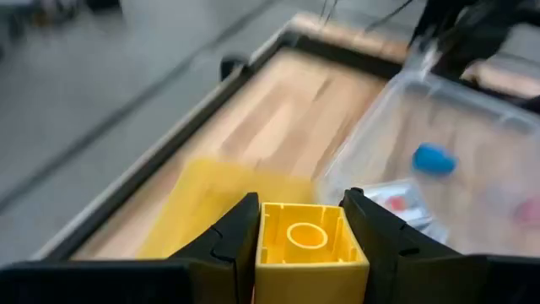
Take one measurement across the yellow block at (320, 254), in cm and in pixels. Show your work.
True size ≈ 3.1 cm
Edges: (257, 253), (365, 256)
Apparent size = √((365 - 257)² + (256 - 253)²) = 108 px
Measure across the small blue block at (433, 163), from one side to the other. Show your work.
True size ≈ 4.8 cm
Edges: (430, 174), (438, 146)
Apparent size = √((438 - 430)² + (174 - 146)²) = 29 px
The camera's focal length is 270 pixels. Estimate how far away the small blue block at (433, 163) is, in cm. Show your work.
Depth = focal length × true size / apparent size = 270 × 4.8 / 29 = 44.7 cm
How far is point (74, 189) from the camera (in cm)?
146.7
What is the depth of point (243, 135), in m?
0.49
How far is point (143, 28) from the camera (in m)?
2.52
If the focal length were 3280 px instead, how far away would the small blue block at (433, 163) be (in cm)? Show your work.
Depth = focal length × true size / apparent size = 3280 × 4.8 / 29 = 542.9 cm
